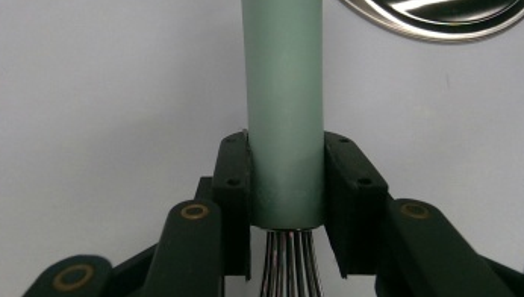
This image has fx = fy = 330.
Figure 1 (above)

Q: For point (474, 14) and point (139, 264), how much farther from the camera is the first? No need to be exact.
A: 10 centimetres, approximately.
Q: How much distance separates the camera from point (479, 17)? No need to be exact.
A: The depth is 17 centimetres.
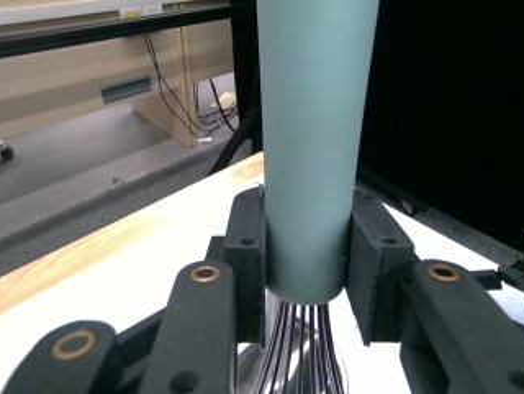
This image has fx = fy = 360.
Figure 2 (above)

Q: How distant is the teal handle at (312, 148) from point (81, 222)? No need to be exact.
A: Around 147 centimetres, point to point.
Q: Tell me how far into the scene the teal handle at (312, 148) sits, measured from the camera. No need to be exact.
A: Looks like 8 centimetres.
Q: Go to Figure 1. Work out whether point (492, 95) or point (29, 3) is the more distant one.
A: Point (492, 95) is deeper.
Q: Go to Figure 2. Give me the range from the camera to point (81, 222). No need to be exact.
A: Depth: 136 centimetres.
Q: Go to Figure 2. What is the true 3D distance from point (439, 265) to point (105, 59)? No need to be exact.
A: ~149 centimetres
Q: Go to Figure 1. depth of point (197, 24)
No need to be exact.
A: About 15 centimetres.
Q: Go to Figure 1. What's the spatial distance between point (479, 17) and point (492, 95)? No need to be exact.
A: I'd say 4 centimetres.
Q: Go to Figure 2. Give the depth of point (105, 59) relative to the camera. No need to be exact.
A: Roughly 132 centimetres.
